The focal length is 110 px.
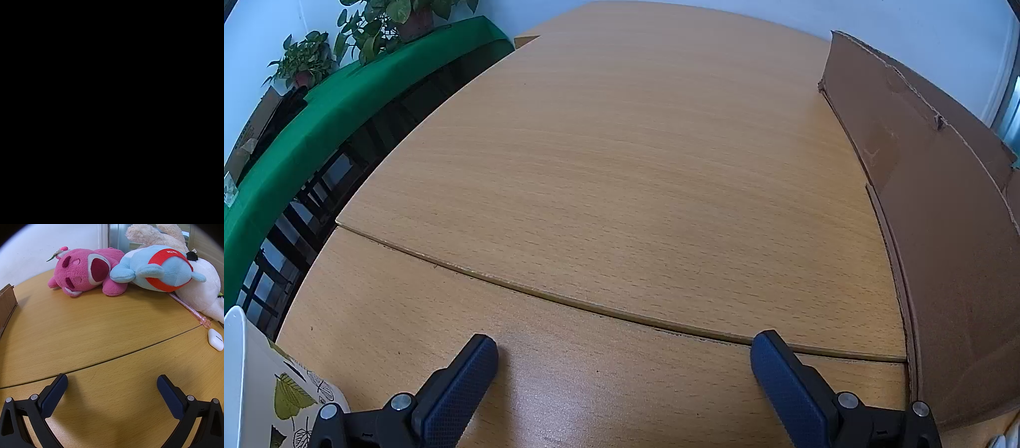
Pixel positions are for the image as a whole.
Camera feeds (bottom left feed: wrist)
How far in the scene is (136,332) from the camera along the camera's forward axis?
0.502ft

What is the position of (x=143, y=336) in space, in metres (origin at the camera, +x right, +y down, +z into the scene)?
(0.045, 0.000, 0.149)

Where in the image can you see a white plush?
(205, 287)

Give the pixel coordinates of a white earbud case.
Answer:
(215,339)

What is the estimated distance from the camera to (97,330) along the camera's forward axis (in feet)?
0.51

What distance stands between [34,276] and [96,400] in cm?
88.1

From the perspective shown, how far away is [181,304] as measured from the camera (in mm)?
214

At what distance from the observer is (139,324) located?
0.539ft

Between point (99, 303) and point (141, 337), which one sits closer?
point (141, 337)

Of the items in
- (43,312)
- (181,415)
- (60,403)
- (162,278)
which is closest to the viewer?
(181,415)

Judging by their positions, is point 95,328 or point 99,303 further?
point 99,303

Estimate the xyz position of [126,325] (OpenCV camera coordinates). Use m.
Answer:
(0.023, -0.016, 0.162)

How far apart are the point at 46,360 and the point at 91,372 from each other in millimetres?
66

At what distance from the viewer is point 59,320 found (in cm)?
17.2

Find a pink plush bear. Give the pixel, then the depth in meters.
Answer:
(83,272), 0.178 meters

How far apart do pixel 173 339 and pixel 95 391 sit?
0.13 metres

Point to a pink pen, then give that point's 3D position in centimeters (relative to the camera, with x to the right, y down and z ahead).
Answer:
(190, 309), at (18.5, -6.7, 19.4)

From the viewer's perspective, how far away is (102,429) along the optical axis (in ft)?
0.24

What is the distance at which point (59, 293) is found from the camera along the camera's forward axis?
0.25 m

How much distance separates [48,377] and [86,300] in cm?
16.6

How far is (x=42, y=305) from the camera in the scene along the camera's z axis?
213 mm
